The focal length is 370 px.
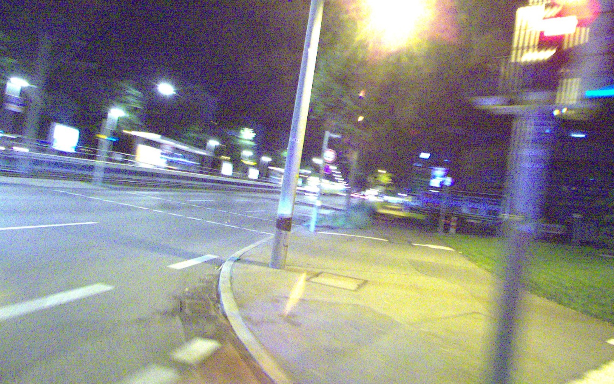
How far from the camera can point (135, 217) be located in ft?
37.5

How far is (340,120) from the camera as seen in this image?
20260mm

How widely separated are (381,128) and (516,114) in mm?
16450

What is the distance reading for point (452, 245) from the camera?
14629 millimetres

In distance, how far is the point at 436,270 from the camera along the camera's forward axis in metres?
8.49

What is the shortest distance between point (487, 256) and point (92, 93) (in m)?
43.1

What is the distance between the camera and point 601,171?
5174 cm

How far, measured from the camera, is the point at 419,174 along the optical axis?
63.0m

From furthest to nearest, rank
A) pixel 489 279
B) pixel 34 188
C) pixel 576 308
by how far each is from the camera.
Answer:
pixel 34 188
pixel 489 279
pixel 576 308

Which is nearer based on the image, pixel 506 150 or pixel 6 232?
pixel 6 232

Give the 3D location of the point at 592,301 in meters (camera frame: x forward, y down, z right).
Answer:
(6.69, 1.97, 5.34)

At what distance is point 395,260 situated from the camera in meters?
9.27

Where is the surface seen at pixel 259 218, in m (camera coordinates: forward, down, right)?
(16.94, 1.15, -2.13)

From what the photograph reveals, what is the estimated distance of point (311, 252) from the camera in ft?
30.1

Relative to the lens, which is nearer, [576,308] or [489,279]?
[576,308]

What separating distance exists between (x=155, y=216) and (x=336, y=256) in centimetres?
645

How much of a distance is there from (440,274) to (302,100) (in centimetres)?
468

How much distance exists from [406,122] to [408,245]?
825 centimetres

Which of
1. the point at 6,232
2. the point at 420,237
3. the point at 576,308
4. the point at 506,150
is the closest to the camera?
the point at 576,308

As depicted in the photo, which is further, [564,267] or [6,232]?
[564,267]

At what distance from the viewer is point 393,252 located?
1062 centimetres

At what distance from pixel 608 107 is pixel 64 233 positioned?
8.82 metres

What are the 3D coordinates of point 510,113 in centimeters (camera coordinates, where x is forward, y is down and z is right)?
(267, -56, 150)
